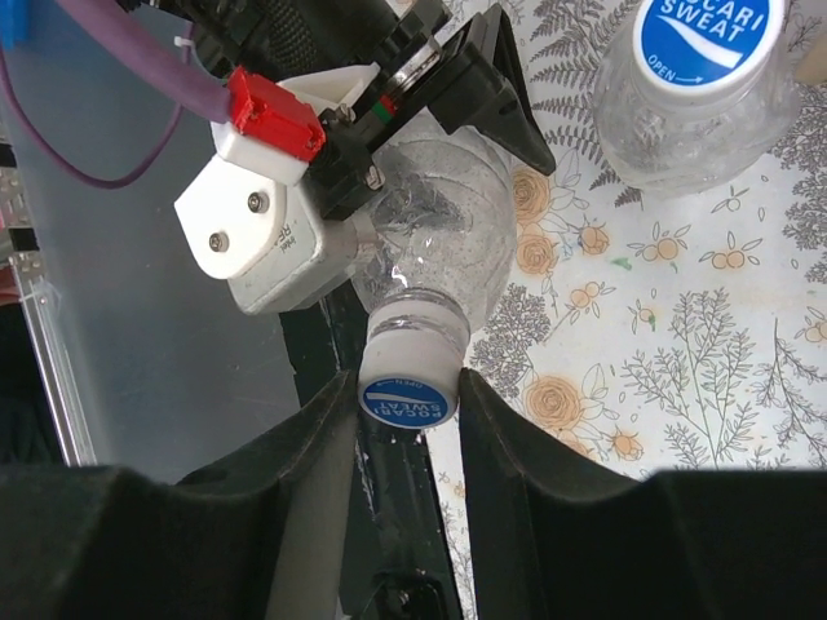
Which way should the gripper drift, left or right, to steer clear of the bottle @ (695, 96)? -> left
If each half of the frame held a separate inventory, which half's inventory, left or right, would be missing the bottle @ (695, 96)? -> left
